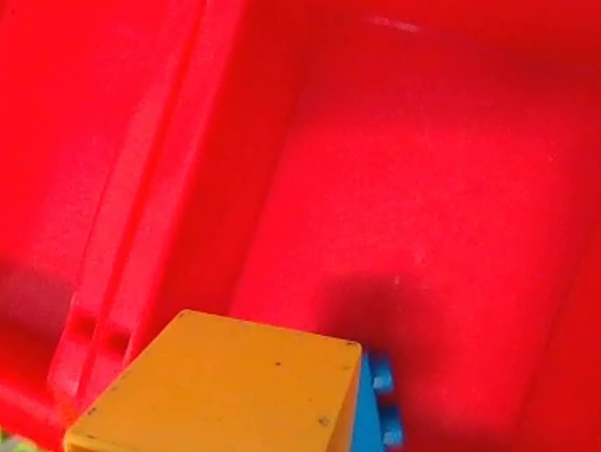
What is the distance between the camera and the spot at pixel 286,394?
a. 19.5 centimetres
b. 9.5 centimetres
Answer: b.
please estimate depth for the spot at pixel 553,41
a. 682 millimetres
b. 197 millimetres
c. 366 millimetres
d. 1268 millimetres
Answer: b.
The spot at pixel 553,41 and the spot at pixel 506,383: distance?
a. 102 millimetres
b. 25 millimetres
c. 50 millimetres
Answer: a.
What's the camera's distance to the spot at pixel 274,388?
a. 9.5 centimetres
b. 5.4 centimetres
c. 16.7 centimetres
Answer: a.
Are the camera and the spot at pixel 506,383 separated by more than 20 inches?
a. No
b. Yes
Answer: a.
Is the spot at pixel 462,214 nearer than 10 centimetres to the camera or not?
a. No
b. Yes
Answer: a.
